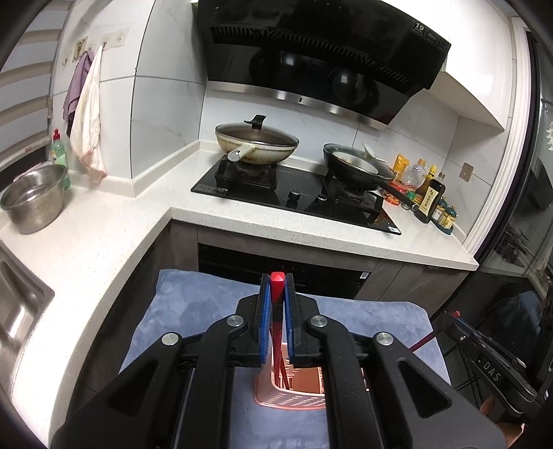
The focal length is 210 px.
**which is deeper point (114,303) or point (132,299)
Tell me briefly.**
The farther one is point (132,299).

**Which is closer: point (215,149), point (254,164)? Tell me briefly.**
Point (254,164) sits closer.

**I need the actual distance from point (114,303) to point (132,299), not the on-screen one. Give it in centimeters. Tell me briefly.**
Looks like 8.1cm.

**In the actual world, point (342,182) is how far from point (341,150), in centimeters? Tell me briefly.**
Looks like 16.2cm.

**What is the distance between the camera and point (196,128), in centimeters? Tell me briefly.**
93.4cm.

